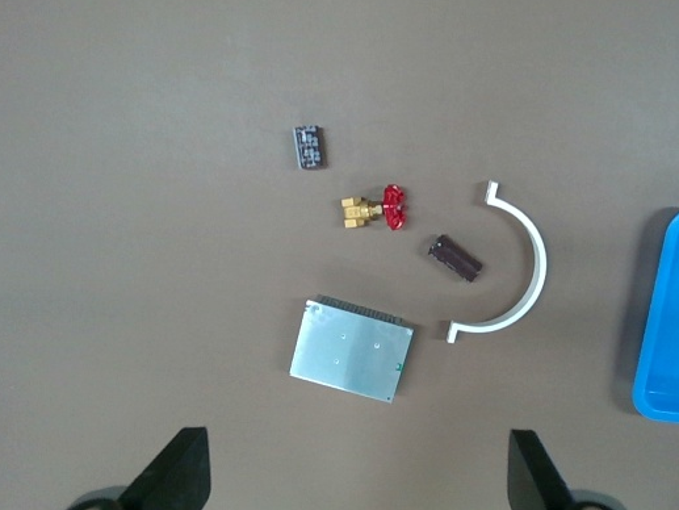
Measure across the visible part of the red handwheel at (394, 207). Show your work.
Physical size ≈ 5.0 cm
Edge pixels: (394, 184), (394, 229)
Size in pixels = 229 − 184 = 45 px
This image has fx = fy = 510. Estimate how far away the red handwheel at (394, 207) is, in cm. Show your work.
Distance from the camera = focal length × physical size ÷ size in pixels = 510 × 5.0 ÷ 45 = 56.7 cm
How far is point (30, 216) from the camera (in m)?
0.63
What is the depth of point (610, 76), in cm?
57.6
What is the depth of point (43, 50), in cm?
59.4
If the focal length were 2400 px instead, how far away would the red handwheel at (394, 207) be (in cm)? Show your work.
Distance from the camera = focal length × physical size ÷ size in pixels = 2400 × 5.0 ÷ 45 = 266.7 cm
